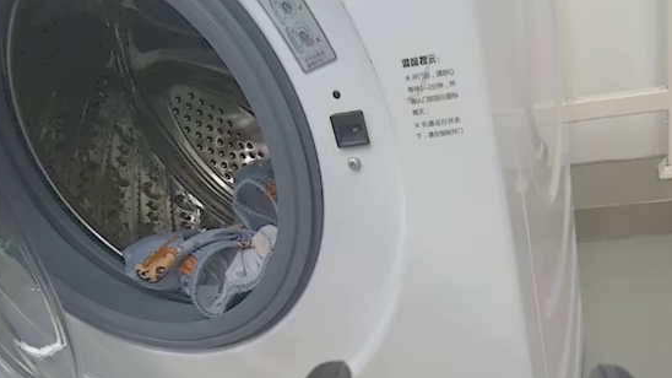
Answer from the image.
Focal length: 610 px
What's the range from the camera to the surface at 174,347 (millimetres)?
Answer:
About 556 mm.
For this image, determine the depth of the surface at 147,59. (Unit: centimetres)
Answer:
The surface at 147,59 sits about 89.2 cm away.
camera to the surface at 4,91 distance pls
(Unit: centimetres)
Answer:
About 60.2 cm.
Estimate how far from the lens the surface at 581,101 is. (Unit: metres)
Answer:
1.240 m.
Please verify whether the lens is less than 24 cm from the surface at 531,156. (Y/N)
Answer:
N.
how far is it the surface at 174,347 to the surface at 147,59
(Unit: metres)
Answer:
Close to 0.460 m.
